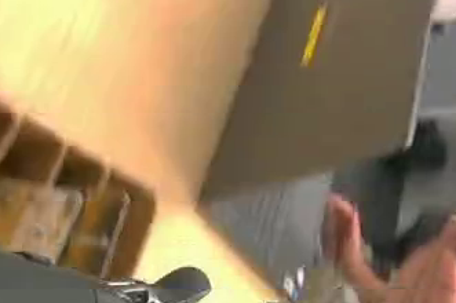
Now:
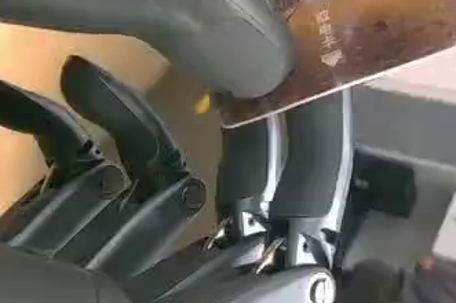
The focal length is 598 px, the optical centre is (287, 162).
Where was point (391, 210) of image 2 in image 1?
[426, 167]
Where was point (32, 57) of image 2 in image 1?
[165, 59]
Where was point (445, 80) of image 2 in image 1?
out of view
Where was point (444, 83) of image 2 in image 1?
out of view
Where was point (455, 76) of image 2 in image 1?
out of view
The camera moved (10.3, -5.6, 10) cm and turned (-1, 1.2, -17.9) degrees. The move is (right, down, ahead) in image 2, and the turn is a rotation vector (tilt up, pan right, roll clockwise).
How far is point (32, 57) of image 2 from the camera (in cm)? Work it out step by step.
In image 1: (165, 59)
Lens distortion: small
Without the rotation = (165, 59) rotated by (1, -1.2, 17.9) degrees = (191, 13)
Shift in x = 191 − 32 = 159 px
Pixels from centre = 191 − 287 = -96 px
Depth = (focal length × move right − pixels from centre × move ahead) / shift = (598 × 10.3 − (-96) × 10) / 159 = (6159.4 − (-960)) / 159 = 7119.4 / 159 = 44.8 cm
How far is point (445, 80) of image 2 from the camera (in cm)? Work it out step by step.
In image 1: out of view, so can't triangulate
Depth by eye ≈ 70.1 cm
